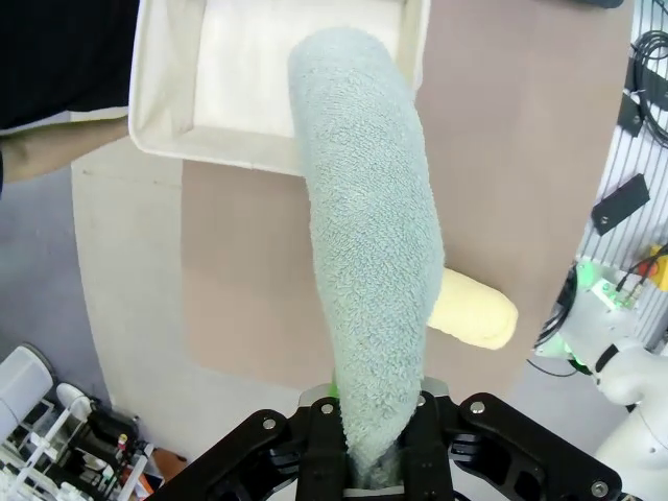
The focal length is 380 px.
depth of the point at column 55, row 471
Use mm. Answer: 1627 mm
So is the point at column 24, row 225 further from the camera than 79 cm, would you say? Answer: Yes
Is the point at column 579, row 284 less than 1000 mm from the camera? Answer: Yes
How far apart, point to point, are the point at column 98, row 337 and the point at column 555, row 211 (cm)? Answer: 223.9 cm
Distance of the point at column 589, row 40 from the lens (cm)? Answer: 36.6 cm
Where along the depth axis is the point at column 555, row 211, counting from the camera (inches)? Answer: 18.6 in
